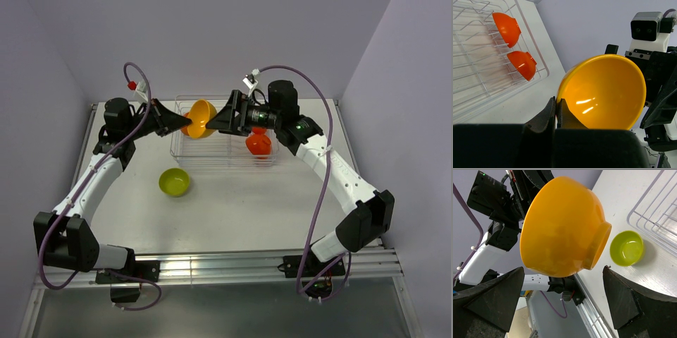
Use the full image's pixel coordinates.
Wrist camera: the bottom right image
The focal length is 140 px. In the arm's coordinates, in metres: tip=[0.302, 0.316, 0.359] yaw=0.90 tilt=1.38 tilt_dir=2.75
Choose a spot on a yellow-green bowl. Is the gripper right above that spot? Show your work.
Yellow-green bowl: pixel (627, 247)
Going straight down, the gripper lands at: (562, 270)
Gap right in the image ≈ -0.111 m (as if seen from straight overhead; perspective puts the point's pixel right of the landing spot)
Gap up in the image ≈ 0.147 m
Image right, in the arm's axes = (cos(yaw), sin(yaw)) = (cos(0.90), sin(0.90)) = (0.622, 0.783)
Image up, in the arm's axes = (-sin(yaw), cos(yaw)) = (-0.783, 0.622)
Move = gap right × image right + gap up × image up = -0.111 × (0.622, 0.783) + 0.147 × (-0.783, 0.622) = (-0.184, 0.005) m
Target = tip + move = (0.302, 0.316) + (-0.184, 0.005) = (0.118, 0.321) m
Distance to move = √((-0.184)² + 0.005²) = 0.184 m
Lined up (within 0.02 m)? 0.184 ≥ 0.02, so no
